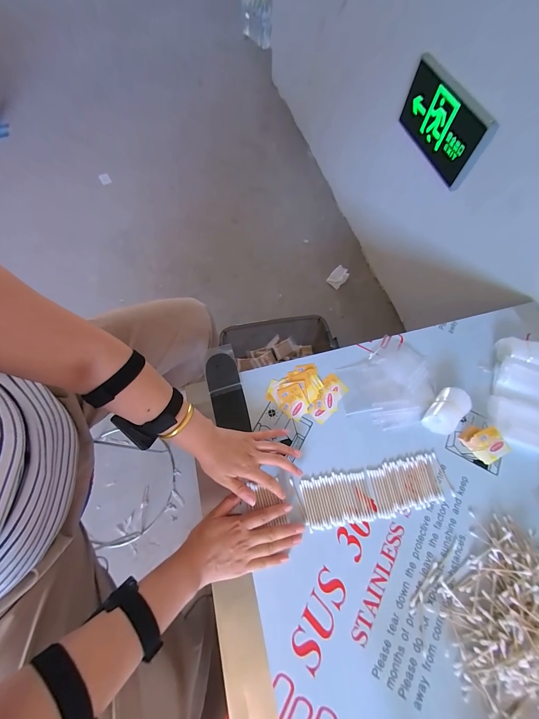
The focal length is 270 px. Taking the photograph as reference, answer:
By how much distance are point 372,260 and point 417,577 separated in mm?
1155

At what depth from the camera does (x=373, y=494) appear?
445mm

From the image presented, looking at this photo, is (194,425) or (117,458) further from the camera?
(117,458)

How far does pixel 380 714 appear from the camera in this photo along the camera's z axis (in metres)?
0.345

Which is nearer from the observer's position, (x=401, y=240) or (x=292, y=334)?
(x=292, y=334)

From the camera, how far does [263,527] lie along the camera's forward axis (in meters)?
0.414

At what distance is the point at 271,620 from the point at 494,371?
23.17 inches

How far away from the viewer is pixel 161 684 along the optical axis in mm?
341

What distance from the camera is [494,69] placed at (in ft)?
2.133

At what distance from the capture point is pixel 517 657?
343 millimetres

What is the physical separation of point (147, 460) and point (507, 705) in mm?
905

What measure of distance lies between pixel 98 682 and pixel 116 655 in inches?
0.79

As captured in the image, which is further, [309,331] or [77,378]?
[309,331]

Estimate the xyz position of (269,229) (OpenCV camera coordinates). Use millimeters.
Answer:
(1, -669, 1372)

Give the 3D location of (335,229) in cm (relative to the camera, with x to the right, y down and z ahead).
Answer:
(32.2, -63.4, 130.6)

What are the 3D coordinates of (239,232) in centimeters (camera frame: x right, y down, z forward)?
(-15.8, -66.6, 139.9)

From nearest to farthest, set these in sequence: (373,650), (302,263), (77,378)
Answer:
(77,378) → (373,650) → (302,263)

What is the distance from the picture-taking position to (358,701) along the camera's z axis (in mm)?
352

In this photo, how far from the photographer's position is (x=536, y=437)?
47.3cm

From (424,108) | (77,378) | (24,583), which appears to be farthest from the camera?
(424,108)

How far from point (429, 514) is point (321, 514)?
0.177m

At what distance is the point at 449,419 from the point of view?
46.7 cm

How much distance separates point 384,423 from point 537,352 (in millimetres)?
343
